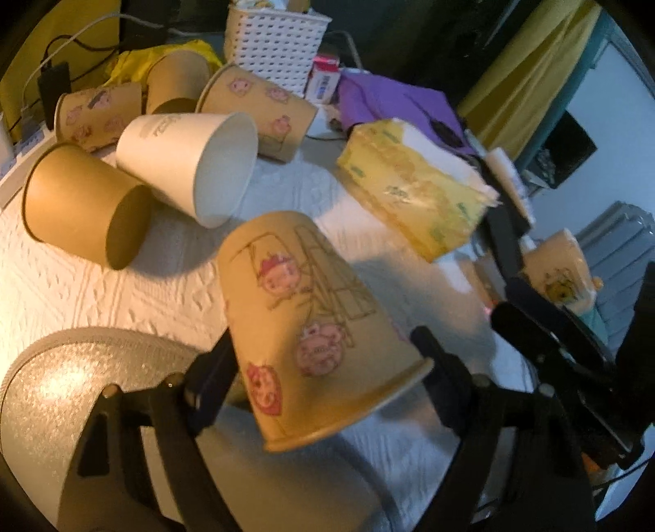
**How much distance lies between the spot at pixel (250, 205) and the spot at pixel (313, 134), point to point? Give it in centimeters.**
12.2

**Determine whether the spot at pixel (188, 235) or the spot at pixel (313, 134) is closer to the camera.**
spot at pixel (188, 235)

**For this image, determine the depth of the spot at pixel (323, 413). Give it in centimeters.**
6.3

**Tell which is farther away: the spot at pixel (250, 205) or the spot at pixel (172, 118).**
spot at pixel (250, 205)

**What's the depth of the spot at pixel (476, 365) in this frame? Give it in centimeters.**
17.2

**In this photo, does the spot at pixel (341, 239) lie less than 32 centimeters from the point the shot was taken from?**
Yes.

